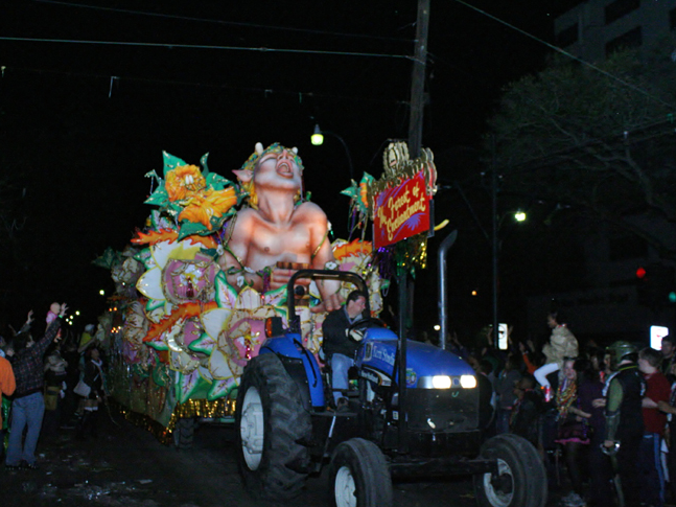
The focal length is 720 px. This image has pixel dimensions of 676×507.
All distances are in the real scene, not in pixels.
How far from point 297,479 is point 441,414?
1.54 m

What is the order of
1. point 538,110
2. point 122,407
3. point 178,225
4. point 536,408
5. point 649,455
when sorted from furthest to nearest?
point 538,110
point 122,407
point 178,225
point 536,408
point 649,455

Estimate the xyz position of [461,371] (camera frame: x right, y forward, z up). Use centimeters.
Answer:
(105, 612, -101)

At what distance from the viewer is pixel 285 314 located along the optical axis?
9.31 m

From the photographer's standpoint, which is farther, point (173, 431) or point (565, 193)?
point (565, 193)

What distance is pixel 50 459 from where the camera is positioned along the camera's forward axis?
977 centimetres

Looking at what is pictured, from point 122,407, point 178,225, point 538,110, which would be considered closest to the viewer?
point 178,225

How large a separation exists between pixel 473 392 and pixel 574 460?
7.43ft

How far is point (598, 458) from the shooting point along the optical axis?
6.97m

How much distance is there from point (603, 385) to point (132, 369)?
7.32 metres

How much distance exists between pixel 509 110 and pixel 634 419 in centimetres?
1285

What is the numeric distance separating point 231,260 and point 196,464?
2786 millimetres

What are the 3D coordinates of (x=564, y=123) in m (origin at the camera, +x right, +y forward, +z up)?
(5.68, 17.96, 3.25)

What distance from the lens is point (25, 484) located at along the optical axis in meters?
8.06

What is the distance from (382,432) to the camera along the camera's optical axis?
6.16 meters

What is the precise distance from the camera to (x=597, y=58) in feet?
123

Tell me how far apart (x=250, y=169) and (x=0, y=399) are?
196 inches

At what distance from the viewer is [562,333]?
28.7 feet

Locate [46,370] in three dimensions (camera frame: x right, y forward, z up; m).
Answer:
(-4.89, 12.19, -1.96)

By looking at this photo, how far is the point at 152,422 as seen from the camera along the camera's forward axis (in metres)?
10.2

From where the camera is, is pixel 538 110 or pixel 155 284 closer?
pixel 155 284

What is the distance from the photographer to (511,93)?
18279 mm

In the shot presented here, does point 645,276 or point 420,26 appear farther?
point 645,276
